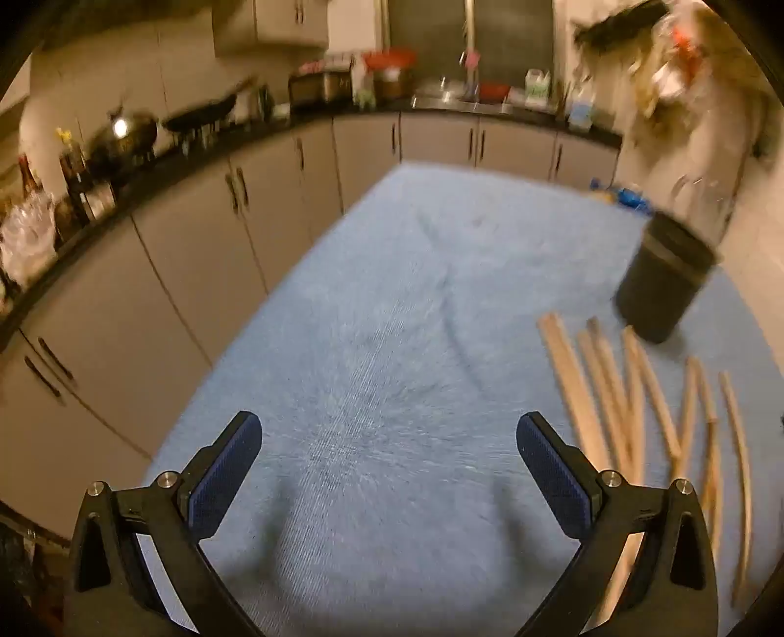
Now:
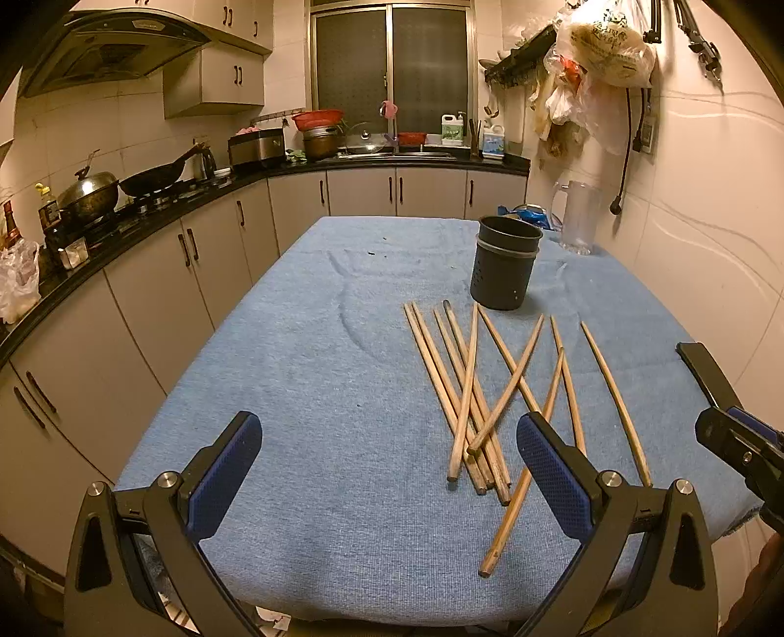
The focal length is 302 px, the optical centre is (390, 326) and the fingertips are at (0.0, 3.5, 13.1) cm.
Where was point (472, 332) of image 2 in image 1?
[636, 383]
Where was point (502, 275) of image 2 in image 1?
[665, 296]
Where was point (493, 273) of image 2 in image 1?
[654, 290]
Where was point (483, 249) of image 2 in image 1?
[647, 257]
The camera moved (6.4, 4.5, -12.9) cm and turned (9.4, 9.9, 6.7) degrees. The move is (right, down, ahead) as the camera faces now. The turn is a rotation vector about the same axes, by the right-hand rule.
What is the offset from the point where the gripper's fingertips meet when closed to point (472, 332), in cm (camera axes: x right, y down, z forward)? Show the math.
Same point in image 1: (636, 383)
Lens distortion: too large to triangulate
Depth by eye ≈ 31.0 cm
Right of the camera ≈ 8.7 cm
Down from the camera ≈ 0.7 cm
From the fingertips = (right, down, depth) − fingertips = (8.7, 0.7, 31.0) − (0.0, 3.5, 13.1) = (8.7, -2.8, 17.9) cm
Between the fingers? no
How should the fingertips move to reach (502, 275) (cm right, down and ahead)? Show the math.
Same point in image 1: (665, 296)
Lens distortion: too large to triangulate
Depth by eye ≈ 33.4 cm
Right of the camera ≈ 13.2 cm
Down from the camera ≈ -6.1 cm
From the fingertips = (right, down, depth) − fingertips = (13.2, -6.1, 33.4) − (0.0, 3.5, 13.1) = (13.2, -9.6, 20.3) cm
Between the fingers? no
